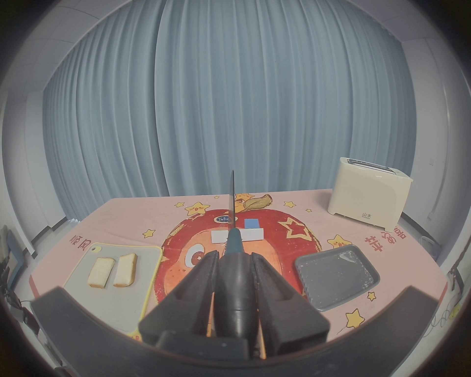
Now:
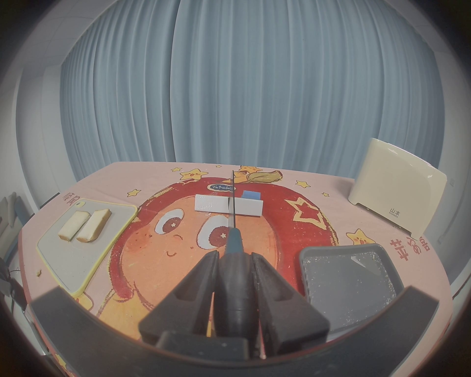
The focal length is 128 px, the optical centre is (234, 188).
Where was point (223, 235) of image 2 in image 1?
hidden
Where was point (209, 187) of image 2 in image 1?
[215, 220]
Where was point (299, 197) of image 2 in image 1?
[288, 217]
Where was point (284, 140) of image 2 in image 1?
[267, 159]
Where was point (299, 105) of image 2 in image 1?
[277, 125]
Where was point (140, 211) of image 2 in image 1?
[164, 250]
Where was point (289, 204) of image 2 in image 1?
[282, 225]
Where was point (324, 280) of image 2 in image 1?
[314, 276]
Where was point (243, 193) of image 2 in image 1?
[244, 221]
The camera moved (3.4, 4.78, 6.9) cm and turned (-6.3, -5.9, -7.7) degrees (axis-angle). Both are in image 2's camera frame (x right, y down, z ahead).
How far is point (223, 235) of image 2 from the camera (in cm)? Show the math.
Same point in image 1: hidden, so can't triangulate
Depth by eye ~ 17.6 cm
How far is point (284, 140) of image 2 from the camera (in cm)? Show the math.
Same point in image 1: (267, 159)
Lens distortion: small
Without the rotation = (267, 159) rotated by (6.3, 5.9, 7.7) degrees = (288, 148)
Shift in y = 148 - 140 = 8 px, too small to triangulate
Depth by eye ~ 77.7 cm
